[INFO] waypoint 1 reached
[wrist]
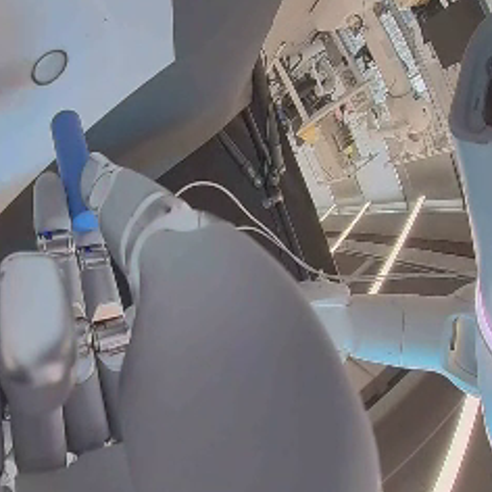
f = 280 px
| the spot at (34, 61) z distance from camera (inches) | 4.0 |
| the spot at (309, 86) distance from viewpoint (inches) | 124.4 |
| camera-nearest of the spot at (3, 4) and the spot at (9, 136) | spot at (3, 4) |
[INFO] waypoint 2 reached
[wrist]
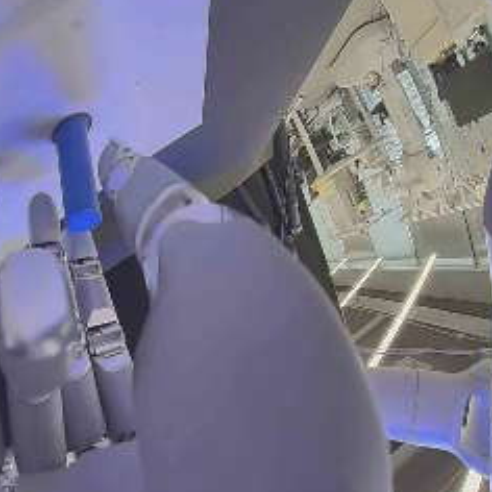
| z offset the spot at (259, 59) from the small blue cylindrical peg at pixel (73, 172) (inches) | 3.7 |
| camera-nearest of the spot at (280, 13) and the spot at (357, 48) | spot at (280, 13) |
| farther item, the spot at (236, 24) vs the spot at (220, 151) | spot at (220, 151) |
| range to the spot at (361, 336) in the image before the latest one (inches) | 16.7 |
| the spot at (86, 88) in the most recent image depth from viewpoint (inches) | 4.1 |
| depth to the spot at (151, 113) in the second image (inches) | 6.5 |
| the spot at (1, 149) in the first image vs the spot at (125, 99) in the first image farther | spot at (125, 99) in the first image |
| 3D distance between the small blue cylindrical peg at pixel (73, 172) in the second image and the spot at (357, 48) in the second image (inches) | 107.3 |
